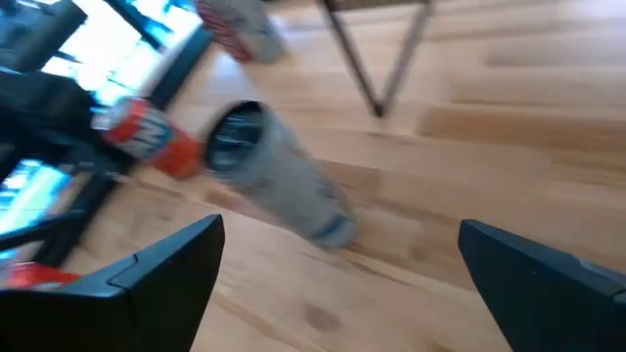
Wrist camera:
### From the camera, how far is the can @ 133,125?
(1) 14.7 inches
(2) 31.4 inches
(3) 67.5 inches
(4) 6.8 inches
1

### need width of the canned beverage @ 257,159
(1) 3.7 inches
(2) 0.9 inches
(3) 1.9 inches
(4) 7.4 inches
3

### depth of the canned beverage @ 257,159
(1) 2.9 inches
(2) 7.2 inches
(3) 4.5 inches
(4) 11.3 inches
2

